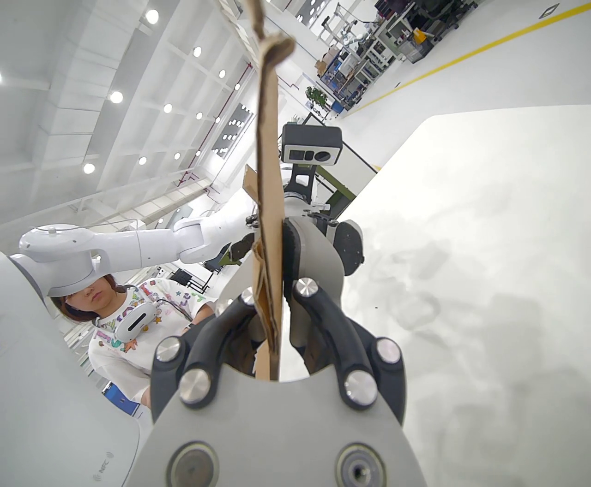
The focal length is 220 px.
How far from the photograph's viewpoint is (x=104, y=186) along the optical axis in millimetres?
4390

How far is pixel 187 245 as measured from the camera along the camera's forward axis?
1.682 ft

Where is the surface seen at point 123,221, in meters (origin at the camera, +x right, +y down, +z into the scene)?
(-3.823, -0.180, 4.737)

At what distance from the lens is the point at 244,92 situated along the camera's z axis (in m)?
5.42

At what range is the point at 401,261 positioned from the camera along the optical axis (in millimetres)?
325

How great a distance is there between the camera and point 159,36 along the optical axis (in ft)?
11.64

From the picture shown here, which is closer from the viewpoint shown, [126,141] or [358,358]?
[358,358]

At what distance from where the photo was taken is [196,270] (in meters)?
4.32

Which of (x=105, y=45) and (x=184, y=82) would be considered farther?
(x=184, y=82)

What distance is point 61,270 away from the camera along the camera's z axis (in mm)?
381

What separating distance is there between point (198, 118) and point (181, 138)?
67.4cm

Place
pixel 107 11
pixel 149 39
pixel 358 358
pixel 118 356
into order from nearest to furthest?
pixel 358 358
pixel 118 356
pixel 107 11
pixel 149 39

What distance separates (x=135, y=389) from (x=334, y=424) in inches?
37.92

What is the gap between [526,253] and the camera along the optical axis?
0.620 ft

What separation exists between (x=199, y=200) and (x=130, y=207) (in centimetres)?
160.6

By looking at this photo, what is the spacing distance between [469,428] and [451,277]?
144 mm

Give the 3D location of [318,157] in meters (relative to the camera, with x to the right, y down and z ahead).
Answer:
(0.028, -0.084, 0.251)
